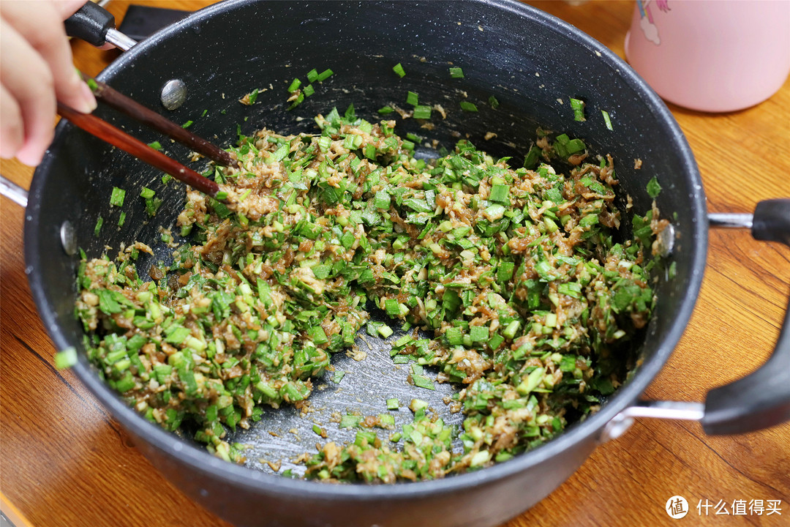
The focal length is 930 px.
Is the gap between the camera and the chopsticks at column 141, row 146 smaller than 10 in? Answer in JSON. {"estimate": false}
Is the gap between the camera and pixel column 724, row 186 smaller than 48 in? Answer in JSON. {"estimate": true}
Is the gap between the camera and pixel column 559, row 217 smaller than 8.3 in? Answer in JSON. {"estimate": false}
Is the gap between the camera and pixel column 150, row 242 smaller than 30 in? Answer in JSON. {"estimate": true}
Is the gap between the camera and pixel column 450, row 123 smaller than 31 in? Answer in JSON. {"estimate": true}
